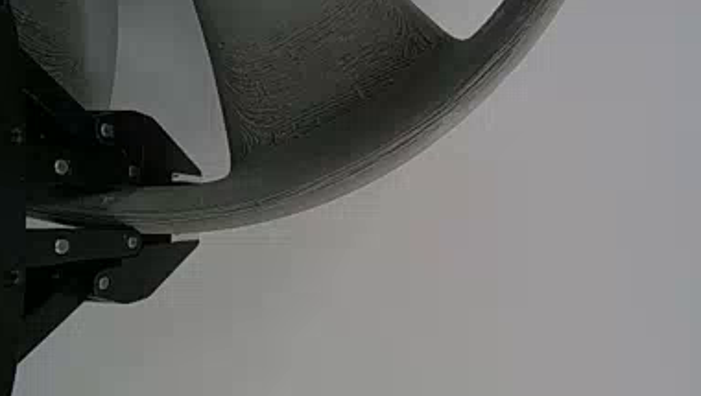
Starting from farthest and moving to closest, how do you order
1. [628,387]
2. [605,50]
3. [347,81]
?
[628,387], [605,50], [347,81]

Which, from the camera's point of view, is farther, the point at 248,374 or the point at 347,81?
the point at 248,374

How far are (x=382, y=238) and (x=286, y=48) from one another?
0.117 metres

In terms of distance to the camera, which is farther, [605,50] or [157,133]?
[605,50]

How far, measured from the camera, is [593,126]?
20.5 cm

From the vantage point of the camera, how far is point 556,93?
0.668 feet

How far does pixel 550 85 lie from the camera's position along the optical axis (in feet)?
0.667

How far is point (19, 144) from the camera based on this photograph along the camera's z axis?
0.081 metres

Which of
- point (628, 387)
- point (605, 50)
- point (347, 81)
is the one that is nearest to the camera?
point (347, 81)

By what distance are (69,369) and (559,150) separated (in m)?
0.301

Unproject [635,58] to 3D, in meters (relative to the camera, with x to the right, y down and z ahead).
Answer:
(0.146, -0.072, 0.201)

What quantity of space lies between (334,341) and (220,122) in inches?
5.32

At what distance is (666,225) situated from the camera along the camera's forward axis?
0.694 feet

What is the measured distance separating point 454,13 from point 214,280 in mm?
189

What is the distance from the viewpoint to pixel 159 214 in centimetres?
11.2

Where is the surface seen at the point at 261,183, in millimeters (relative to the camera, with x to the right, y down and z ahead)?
(-25, -4, 114)

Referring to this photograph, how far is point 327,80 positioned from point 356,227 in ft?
0.339

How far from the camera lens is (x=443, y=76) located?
11.5 centimetres

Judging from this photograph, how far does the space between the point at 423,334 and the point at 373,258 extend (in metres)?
0.053

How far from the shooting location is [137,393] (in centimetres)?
23.0

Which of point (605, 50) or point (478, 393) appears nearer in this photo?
point (605, 50)

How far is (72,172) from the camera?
0.106 metres

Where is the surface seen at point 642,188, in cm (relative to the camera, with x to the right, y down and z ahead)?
(15.8, -0.5, 20.9)
